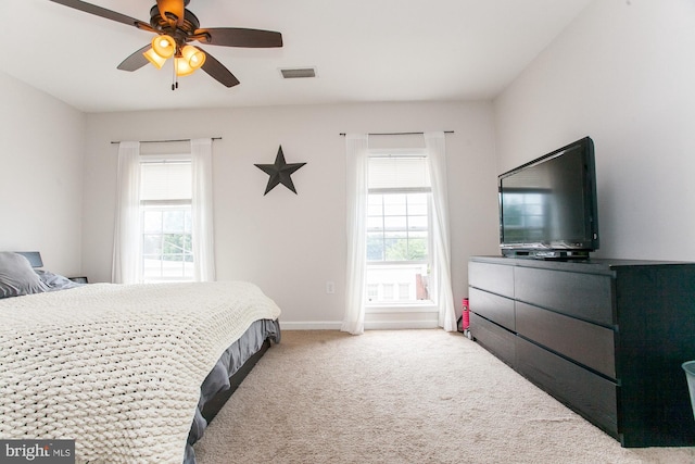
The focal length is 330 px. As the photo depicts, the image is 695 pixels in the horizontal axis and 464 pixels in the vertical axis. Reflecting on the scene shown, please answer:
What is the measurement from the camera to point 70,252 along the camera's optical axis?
3.60 metres

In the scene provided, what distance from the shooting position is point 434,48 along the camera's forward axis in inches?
107

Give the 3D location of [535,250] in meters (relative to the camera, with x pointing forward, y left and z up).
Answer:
(2.37, -1.36, -0.13)

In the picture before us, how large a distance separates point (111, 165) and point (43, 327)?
331 centimetres

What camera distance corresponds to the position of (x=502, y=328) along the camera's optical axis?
8.11ft

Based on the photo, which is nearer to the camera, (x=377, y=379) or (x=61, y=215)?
(x=377, y=379)

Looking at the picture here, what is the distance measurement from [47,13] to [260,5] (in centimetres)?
146

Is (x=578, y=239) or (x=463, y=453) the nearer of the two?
(x=463, y=453)

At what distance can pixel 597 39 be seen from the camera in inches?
86.0

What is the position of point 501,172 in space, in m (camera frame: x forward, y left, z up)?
(3.58, -1.67, 0.65)

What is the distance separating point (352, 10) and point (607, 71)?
1.72 meters

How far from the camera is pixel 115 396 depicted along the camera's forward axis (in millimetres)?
1015

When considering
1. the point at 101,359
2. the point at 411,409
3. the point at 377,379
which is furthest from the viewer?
the point at 377,379

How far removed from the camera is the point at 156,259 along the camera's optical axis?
3.80m

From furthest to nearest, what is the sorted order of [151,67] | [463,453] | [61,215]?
1. [61,215]
2. [151,67]
3. [463,453]

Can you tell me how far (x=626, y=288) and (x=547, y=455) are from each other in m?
0.79

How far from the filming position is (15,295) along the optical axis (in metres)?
2.19

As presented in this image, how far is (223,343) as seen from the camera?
161cm

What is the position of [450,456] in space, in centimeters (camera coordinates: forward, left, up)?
(136, -43, -93)

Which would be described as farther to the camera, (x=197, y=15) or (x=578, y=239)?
(x=197, y=15)

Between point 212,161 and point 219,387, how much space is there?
9.41 ft

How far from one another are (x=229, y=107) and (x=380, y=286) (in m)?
2.68

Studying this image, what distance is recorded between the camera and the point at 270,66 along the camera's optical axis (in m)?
2.95
